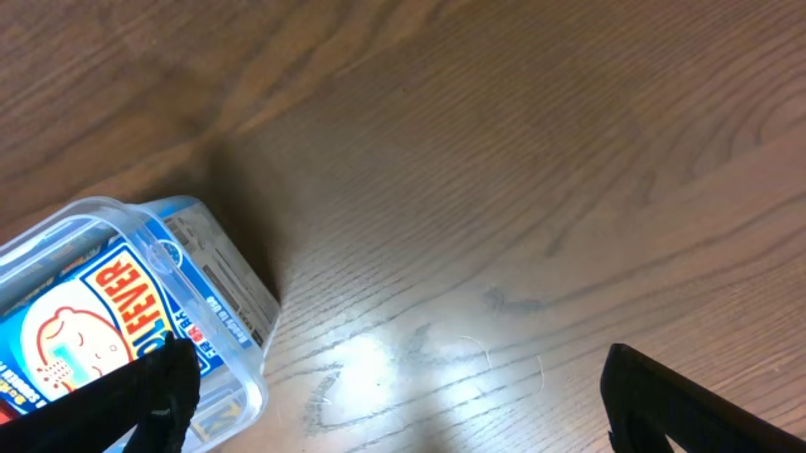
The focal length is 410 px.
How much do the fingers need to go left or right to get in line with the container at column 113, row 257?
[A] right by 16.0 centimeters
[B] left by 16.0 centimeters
B
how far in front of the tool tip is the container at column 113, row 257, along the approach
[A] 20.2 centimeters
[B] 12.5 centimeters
B
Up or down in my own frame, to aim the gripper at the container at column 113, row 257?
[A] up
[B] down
B
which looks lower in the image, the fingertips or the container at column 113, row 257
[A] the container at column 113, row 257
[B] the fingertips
B
